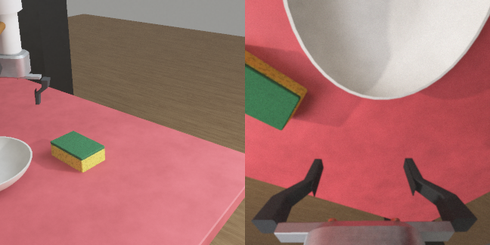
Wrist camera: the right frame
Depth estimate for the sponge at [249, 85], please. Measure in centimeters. About 14 cm.
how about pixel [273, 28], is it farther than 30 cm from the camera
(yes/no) No.
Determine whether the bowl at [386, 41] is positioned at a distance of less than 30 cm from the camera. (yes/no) Yes.
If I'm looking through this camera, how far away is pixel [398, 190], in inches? About 13 in.
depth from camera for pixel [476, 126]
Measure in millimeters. About 240 mm.
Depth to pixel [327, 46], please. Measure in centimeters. About 14 cm.
